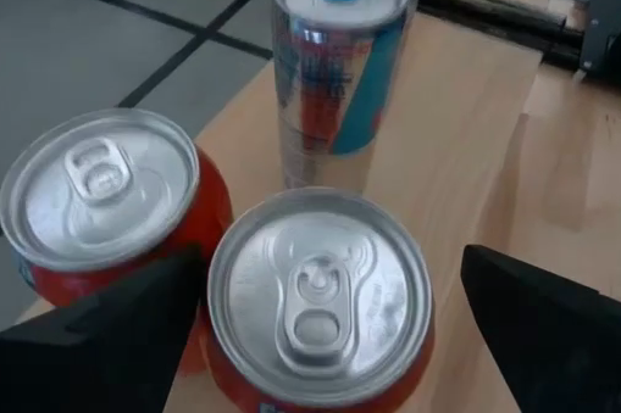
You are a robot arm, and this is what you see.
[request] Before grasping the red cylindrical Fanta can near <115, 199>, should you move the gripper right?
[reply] No
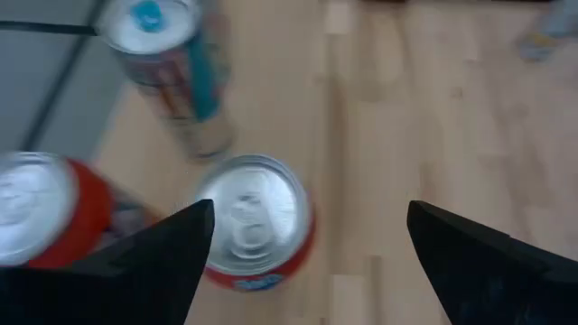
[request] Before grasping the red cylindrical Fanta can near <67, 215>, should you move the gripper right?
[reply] No
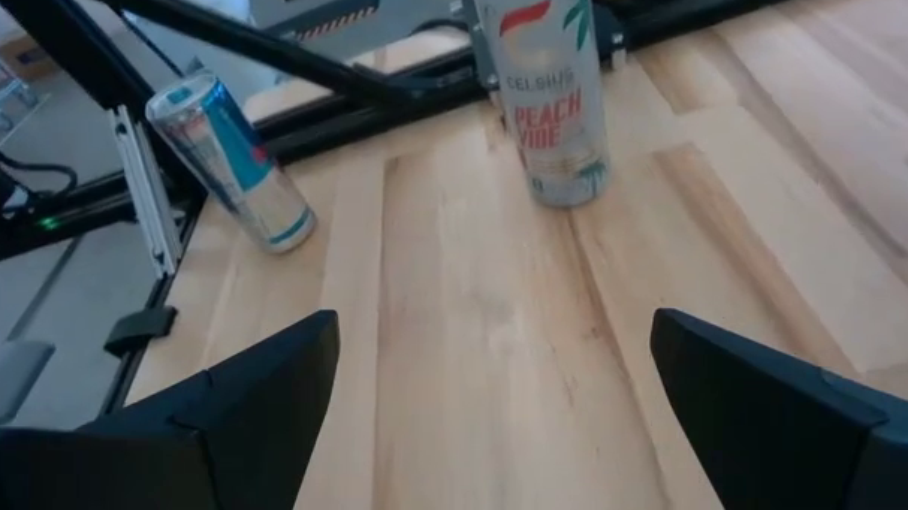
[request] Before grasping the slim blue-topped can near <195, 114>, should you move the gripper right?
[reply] No
